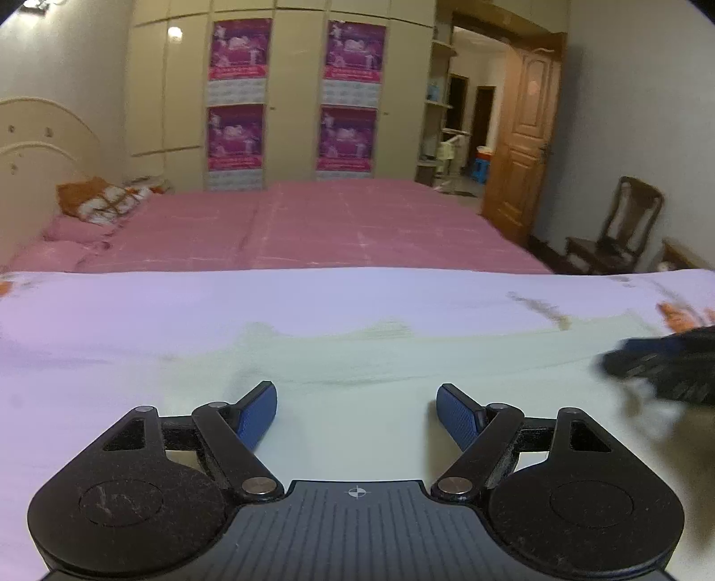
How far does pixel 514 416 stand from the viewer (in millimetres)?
90

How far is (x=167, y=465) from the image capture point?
0.197 feet

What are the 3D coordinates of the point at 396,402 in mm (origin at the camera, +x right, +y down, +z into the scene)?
(15, 40, 143)

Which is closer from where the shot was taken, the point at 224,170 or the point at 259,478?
the point at 259,478

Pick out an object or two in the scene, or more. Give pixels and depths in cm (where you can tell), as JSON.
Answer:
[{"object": "chair", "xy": [617, 233], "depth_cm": 183.9}, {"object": "pink bed", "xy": [313, 224], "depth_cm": 112.1}, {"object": "pale cream knitted garment", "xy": [358, 358], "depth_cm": 16.2}, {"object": "lilac floral bedsheet", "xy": [134, 313]}, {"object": "wooden door", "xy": [523, 148], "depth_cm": 249.1}]

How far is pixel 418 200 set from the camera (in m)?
1.54

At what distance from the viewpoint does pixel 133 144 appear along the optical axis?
1.69 meters

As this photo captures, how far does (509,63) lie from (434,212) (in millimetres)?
2553

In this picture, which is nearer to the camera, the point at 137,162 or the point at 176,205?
the point at 176,205

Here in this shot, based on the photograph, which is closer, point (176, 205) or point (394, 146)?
point (176, 205)

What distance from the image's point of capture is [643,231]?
1602 mm

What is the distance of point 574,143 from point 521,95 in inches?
28.20

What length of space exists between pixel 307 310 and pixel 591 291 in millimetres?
306

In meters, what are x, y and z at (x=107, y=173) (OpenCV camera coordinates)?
(-1.521, -0.825, 1.442)

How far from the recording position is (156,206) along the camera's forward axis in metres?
1.40

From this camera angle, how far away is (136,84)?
146.0cm

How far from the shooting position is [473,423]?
10.1 cm

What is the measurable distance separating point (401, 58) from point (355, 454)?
2472 millimetres
